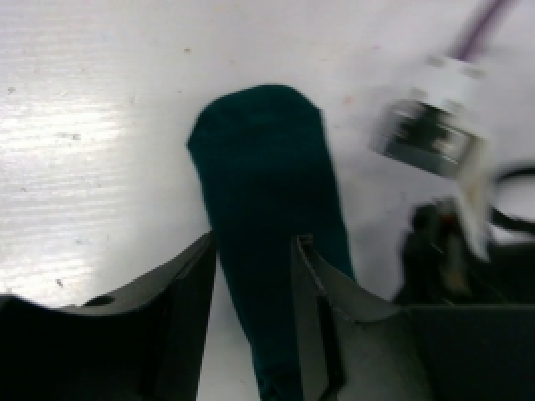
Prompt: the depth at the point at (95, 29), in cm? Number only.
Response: 16.1

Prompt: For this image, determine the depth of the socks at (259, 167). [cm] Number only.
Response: 19.3

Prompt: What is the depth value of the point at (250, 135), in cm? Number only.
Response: 18.9

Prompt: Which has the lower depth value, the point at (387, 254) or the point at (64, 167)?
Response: point at (64, 167)

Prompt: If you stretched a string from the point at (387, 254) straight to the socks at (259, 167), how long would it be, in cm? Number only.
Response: 11.5

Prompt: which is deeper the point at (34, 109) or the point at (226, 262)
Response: point at (226, 262)

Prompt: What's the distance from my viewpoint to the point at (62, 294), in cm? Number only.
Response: 17.1

